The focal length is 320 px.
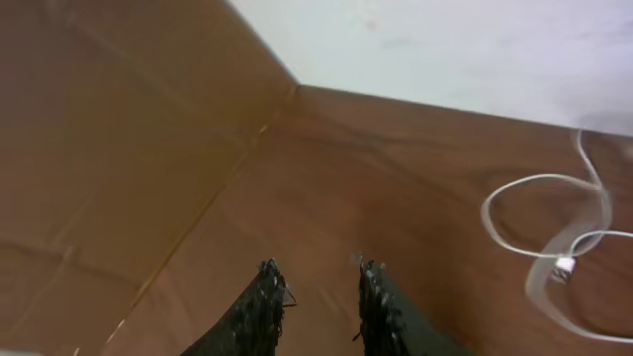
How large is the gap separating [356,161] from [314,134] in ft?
0.480

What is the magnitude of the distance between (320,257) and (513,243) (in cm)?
26.4

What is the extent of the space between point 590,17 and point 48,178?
0.794 metres

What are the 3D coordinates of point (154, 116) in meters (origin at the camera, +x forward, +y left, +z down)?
(0.657, 0.326, -0.124)

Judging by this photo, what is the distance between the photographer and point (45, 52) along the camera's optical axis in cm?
52.8

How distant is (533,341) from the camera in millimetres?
309

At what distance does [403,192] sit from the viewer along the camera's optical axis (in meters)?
0.480

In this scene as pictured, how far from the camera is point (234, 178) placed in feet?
2.509

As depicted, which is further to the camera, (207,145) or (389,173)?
(207,145)

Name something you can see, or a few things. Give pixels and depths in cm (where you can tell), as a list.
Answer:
- white cable (554, 237)
- white wall (446, 49): 40.3 cm

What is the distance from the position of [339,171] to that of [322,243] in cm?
13.6

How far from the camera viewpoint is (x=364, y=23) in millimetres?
454

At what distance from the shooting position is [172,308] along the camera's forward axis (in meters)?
0.651

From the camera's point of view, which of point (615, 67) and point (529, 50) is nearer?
point (615, 67)

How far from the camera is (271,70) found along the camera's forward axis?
2.566 ft

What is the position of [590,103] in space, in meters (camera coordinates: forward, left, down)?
(0.342, -0.299, -0.079)

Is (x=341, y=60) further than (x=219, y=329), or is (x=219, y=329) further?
(x=341, y=60)

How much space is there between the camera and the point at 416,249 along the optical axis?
422 millimetres
